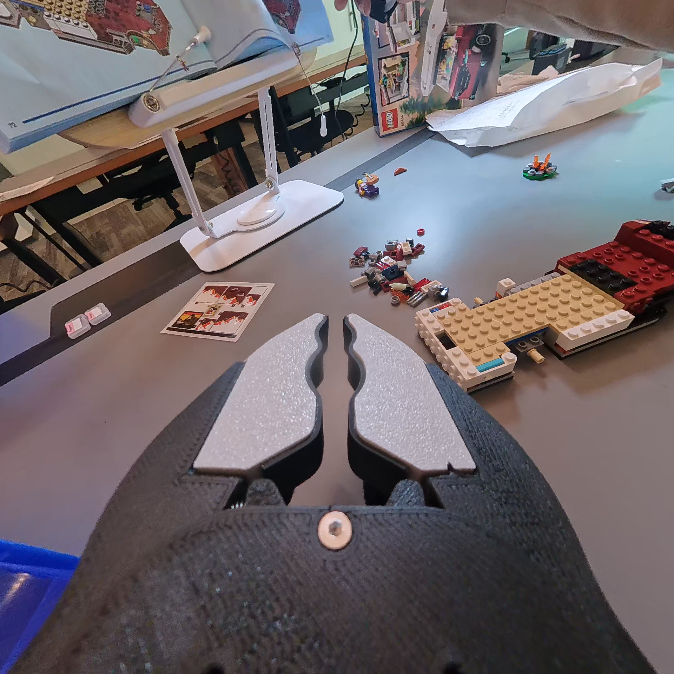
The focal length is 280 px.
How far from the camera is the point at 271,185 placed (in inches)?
17.83

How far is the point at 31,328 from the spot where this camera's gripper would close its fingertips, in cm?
44.9

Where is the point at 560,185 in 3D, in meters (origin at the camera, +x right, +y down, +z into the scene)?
(0.242, -0.164, 0.306)

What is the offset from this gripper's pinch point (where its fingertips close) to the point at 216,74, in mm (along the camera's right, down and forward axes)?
(-113, -237, 121)

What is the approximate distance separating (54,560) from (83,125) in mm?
294

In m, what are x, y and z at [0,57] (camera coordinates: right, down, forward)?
(-0.214, -0.178, 0.180)

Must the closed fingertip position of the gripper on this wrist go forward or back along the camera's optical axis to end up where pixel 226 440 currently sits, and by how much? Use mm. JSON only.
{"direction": "back", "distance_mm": 74}

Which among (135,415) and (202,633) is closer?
(202,633)

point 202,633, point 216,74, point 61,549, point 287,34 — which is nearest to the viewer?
point 202,633

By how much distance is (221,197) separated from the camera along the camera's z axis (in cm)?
281.4

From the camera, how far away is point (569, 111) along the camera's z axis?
0.385m

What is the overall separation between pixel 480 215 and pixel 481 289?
0.122 metres

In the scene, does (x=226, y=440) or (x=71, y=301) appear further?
(x=71, y=301)

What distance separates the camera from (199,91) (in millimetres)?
259

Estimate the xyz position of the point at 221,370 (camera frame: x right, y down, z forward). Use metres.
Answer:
(-0.097, 0.029, 0.238)

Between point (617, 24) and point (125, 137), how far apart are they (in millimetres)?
442

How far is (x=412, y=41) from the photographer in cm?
46.6

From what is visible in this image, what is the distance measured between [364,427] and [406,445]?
0.011 metres

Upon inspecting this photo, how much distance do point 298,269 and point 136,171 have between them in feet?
5.329

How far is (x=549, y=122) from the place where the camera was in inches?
15.30

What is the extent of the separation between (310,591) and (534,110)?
53.2cm

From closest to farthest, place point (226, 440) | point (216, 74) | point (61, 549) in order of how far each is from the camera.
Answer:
1. point (226, 440)
2. point (61, 549)
3. point (216, 74)

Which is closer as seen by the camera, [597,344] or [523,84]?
[597,344]

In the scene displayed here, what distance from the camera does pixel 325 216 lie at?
1.260 ft

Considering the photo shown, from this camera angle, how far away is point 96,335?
0.318 meters

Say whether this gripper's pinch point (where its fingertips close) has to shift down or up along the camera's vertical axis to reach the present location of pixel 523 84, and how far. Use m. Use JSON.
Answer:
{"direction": "up", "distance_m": 0.484}

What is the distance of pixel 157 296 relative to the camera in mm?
344
